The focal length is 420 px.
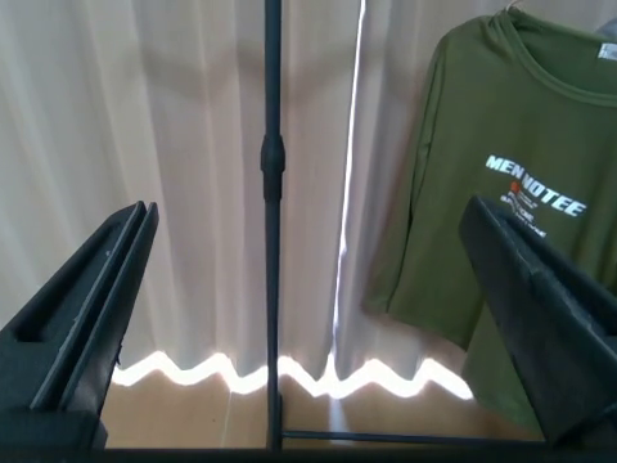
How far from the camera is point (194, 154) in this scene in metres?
0.793

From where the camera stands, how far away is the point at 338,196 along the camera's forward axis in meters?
0.862

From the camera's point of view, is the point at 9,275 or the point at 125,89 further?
the point at 9,275

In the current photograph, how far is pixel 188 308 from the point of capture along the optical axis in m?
1.050

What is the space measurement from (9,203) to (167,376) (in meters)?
0.619

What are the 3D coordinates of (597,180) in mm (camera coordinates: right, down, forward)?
(303, -54, 467)

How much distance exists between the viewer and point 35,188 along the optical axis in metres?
0.846

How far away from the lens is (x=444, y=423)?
1123 millimetres

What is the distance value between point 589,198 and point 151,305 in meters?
0.930

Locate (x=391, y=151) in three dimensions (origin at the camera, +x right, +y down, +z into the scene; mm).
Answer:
(154, -153, 811)

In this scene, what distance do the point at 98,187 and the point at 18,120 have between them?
0.187m

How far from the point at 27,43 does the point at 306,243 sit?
63.8cm

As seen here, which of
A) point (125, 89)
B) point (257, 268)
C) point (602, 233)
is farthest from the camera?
point (257, 268)

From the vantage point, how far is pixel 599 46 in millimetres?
444

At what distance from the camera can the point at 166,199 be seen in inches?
33.94

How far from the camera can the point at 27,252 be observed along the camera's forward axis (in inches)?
37.45

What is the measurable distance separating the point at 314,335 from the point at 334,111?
58.7 centimetres

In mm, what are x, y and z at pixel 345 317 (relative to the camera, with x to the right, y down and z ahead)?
(88, 214, 1069)

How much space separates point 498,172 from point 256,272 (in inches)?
22.56

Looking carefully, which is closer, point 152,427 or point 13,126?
point 13,126

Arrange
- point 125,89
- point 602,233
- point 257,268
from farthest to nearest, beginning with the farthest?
point 257,268
point 125,89
point 602,233

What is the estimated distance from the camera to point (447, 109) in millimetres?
594

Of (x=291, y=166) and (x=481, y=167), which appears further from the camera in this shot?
(x=291, y=166)
